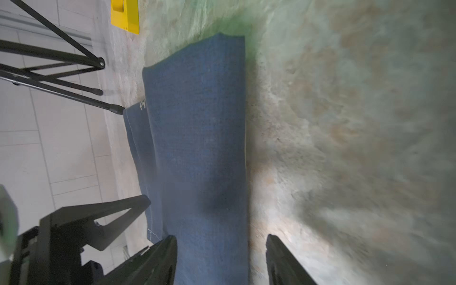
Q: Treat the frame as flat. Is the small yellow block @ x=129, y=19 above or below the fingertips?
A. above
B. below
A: A. above
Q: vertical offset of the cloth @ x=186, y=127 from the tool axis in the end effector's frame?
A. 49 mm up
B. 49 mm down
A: A. 49 mm up
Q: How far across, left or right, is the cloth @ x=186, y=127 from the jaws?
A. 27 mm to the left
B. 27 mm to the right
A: A. 27 mm to the left
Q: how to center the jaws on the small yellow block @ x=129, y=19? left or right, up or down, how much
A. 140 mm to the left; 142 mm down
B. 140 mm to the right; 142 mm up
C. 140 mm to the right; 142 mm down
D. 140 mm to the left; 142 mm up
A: D. 140 mm to the left; 142 mm up
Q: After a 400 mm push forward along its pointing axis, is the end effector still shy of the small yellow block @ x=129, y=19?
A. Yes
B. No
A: B. No
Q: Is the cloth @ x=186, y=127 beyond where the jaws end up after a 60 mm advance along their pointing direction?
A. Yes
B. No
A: B. No
